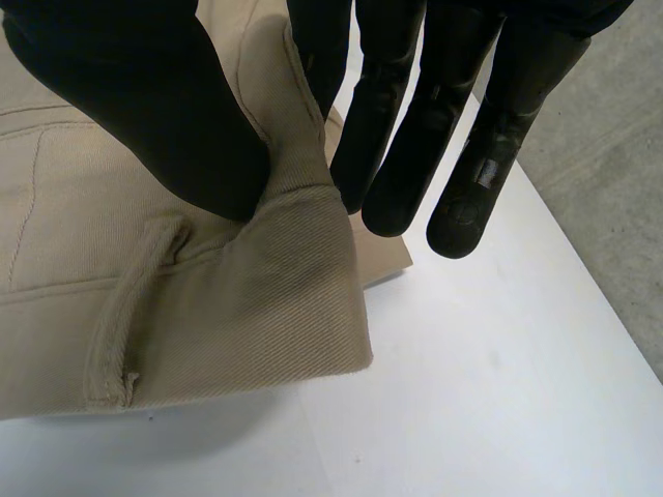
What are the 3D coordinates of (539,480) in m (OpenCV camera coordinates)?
(0.156, 0.174, 0.298)

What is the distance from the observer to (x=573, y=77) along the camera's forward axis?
0.600 meters

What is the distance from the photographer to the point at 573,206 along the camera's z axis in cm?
61.0

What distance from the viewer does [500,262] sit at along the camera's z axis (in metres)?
0.443

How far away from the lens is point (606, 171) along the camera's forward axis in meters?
0.575

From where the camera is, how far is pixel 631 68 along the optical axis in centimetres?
54.8

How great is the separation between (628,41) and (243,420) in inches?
26.51

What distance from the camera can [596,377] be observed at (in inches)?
17.22

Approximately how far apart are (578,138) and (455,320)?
43.1cm

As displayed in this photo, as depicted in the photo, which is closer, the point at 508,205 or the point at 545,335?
the point at 545,335

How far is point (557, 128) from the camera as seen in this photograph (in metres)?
0.621

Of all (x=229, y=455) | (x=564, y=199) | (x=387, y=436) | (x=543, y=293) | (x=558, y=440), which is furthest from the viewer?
(x=564, y=199)

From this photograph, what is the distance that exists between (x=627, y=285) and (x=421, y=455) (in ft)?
1.584

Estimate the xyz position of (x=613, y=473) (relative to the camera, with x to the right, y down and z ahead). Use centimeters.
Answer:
(25.4, 20.3, 35.9)

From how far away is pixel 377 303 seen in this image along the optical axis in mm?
300

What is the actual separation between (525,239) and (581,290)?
0.113 metres

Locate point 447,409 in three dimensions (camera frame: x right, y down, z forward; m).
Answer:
(0.083, 0.115, 0.284)

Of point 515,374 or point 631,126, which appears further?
point 631,126

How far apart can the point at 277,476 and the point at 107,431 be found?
79 millimetres

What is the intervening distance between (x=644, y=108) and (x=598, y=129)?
0.057 meters

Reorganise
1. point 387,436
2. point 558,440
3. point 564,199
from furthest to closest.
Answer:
point 564,199 > point 558,440 > point 387,436

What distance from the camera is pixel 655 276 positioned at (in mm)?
540

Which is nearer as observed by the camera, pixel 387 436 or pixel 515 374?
pixel 387 436
